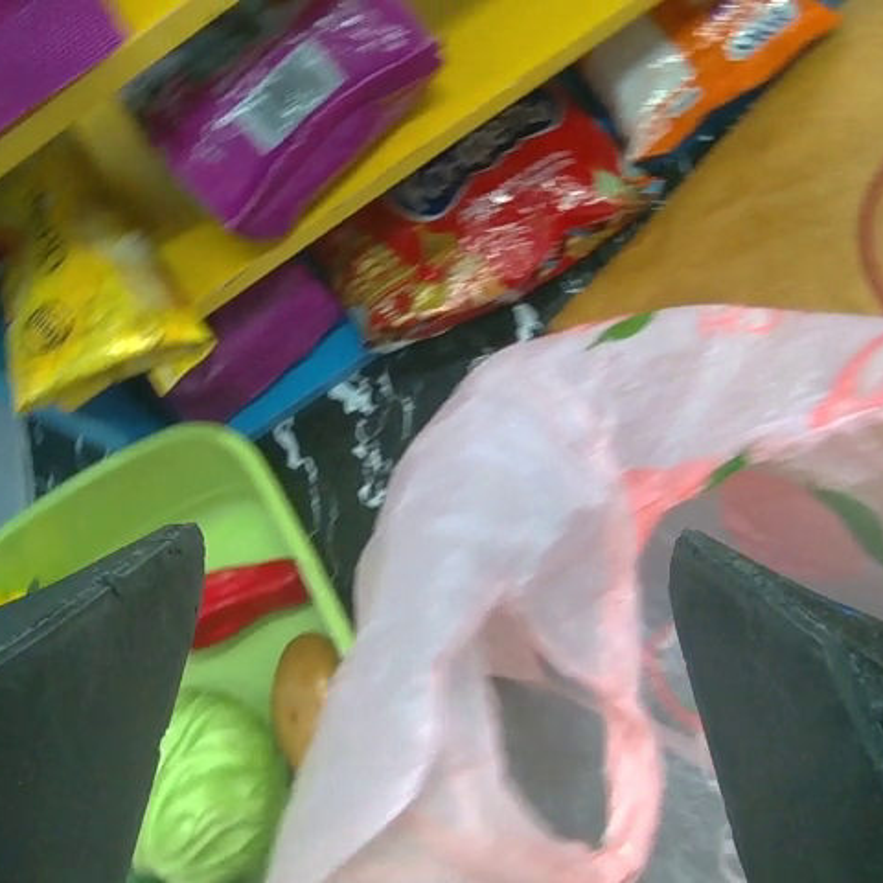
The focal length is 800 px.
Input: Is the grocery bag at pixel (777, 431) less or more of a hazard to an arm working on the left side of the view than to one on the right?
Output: Less
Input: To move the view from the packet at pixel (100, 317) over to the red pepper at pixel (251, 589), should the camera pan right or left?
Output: Right
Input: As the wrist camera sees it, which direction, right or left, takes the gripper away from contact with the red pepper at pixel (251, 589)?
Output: Right
